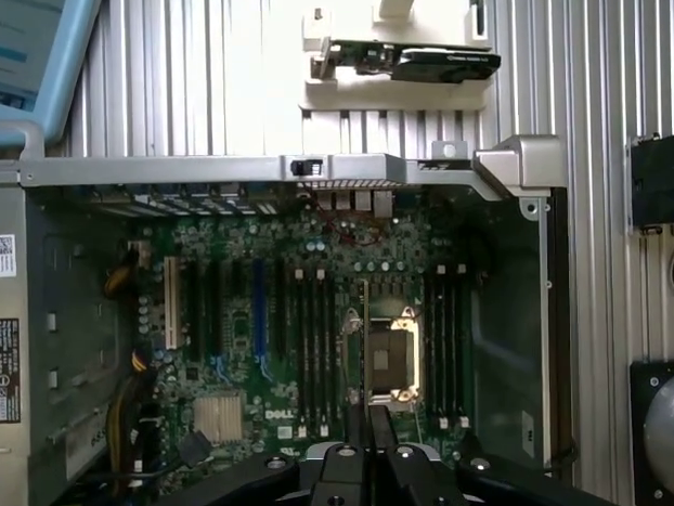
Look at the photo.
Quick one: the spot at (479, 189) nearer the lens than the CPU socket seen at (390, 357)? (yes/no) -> Yes.
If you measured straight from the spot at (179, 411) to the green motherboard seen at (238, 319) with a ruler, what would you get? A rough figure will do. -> 0.11 metres.
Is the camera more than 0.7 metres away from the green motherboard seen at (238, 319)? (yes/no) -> No.
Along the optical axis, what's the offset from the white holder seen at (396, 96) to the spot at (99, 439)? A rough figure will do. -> -0.10 metres.
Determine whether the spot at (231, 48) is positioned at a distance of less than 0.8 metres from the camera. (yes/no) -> Yes.
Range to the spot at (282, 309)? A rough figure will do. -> 0.41 metres.
